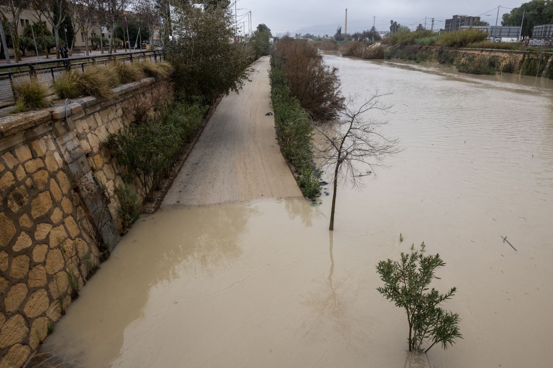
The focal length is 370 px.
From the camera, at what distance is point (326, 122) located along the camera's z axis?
19219 mm

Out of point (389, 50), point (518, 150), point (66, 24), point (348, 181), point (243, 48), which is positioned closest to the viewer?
point (348, 181)

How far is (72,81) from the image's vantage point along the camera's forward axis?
7.49 meters

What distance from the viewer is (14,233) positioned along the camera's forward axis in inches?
196

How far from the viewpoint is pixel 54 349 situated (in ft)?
16.6

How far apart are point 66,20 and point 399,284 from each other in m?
35.4

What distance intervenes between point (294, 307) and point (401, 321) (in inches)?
66.1

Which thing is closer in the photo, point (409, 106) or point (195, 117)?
point (195, 117)

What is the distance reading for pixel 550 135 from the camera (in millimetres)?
15969

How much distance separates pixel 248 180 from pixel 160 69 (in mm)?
5059

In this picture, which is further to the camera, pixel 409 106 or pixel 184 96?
pixel 409 106

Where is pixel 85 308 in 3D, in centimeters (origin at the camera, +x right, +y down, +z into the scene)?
(-300, 196, 588)

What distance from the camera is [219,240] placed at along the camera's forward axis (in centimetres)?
801

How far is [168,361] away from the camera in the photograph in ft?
16.6

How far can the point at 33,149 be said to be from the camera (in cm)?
572

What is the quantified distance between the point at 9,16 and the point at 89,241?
25876mm

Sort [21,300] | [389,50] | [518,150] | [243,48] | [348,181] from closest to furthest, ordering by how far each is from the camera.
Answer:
[21,300], [348,181], [518,150], [243,48], [389,50]

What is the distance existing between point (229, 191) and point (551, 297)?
285 inches

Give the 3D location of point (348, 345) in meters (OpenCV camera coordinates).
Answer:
(1.03, 2.33, 5.40)

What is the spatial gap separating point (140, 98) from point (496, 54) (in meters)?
40.6

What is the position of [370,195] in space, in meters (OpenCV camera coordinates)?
(2.58, 0.33, 10.33)

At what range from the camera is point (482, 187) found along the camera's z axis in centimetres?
1084
